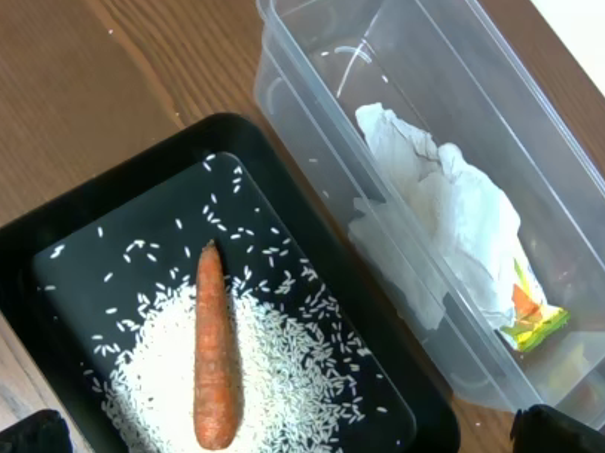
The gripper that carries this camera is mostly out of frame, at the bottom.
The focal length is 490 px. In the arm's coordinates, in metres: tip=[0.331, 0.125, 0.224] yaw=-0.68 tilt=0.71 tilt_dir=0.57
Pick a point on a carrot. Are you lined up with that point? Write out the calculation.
Carrot: at (214, 376)
Where the gripper would land if lowered straight down: (198, 387)
Offset right in the image ≈ 0.009 m
Offset up in the image ≈ 0.006 m
Image right, in the arm's axes = (cos(yaw), sin(yaw)) = (cos(-0.68), sin(-0.68)) = (0.778, -0.629)
Image up, in the arm's axes = (-sin(yaw), cos(yaw)) = (0.629, 0.778)
Move = offset right * image right + offset up * image up = 0.009 * (0.778, -0.629) + 0.006 * (0.629, 0.778) = (0.011, -0.001) m
New position = tip + move = (0.331, 0.125) + (0.011, -0.001) = (0.342, 0.124) m
Length of the move = sqrt(0.011^2 + (-0.001)^2) = 0.011 m
Lined up (within 0.02 m)? 0.011 < 0.02, so yes
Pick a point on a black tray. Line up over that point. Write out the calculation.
Black tray: at (402, 450)
Where the gripper would land if lowered straight down: (198, 387)
Offset right in the image ≈ 0.144 m
Offset up in the image ≈ -0.044 m
Image right, in the arm's axes = (cos(yaw), sin(yaw)) = (cos(-0.68), sin(-0.68)) = (0.778, -0.629)
Image up, in the arm's axes = (-sin(yaw), cos(yaw)) = (0.629, 0.778)
Move = offset right * image right + offset up * image up = 0.144 * (0.778, -0.629) + (-0.044) * (0.629, 0.778) = (0.084, -0.125) m
New position = tip + move = (0.331, 0.125) + (0.084, -0.125) = (0.415, 0.000) m
Length of the move = sqrt(0.084^2 + (-0.125)^2) = 0.151 m
Lined up before moving (within 0.02 m)? 0.151 >= 0.02, so no
